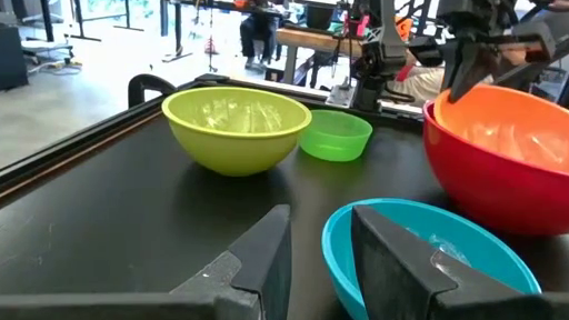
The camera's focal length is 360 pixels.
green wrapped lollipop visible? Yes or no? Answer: no
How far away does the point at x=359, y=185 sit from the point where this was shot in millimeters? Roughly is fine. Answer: 480 millimetres
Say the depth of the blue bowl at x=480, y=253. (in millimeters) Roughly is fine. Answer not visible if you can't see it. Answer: 297 millimetres
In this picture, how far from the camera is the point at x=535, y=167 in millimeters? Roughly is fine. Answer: 321 millimetres
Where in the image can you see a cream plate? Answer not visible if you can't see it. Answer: not visible
